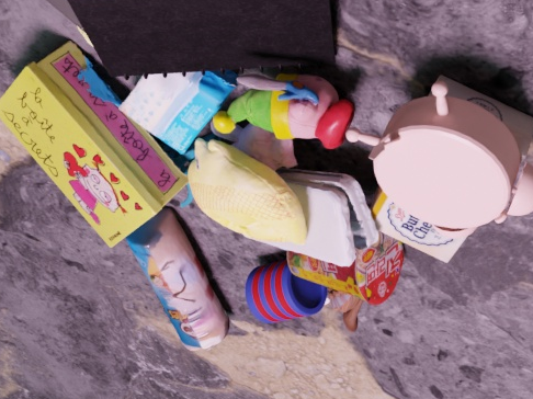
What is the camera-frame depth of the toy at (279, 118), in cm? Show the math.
Opposite edges: (216, 113), (347, 130)
Physical span across the line of sight ≈ 13.5 cm
Apparent span = √((347 - 216)² + (130 - 113)²) = 132 px
Focal length ≈ 1010 px
Depth = focal length · physical span / apparent span = 1010 · 13.5 / 132 = 103.3 cm
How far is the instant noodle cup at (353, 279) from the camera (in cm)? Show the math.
Opposite edges: (287, 254), (394, 290)
Physical span across the line of sight ≈ 13.3 cm
Apparent span = √((394 - 287)² + (290 - 254)²) = 113 px
Depth = focal length · physical span / apparent span = 1010 · 13.3 / 113 = 118.9 cm
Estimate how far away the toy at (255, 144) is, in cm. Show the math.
Opposite edges: (224, 135), (297, 163)
Physical span across the line of sight ≈ 8.8 cm
Apparent span = √((297 - 224)² + (163 - 135)²) = 78 px
Depth = focal length · physical span / apparent span = 1010 · 8.8 / 78 = 113.9 cm
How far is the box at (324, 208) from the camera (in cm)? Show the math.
Opposite edges: (266, 243), (375, 243)
Physical span across the line of sight ≈ 12.4 cm
Apparent span = 375 - 266 = 109 px
Depth = focal length · physical span / apparent span = 1010 · 12.4 / 109 = 114.9 cm
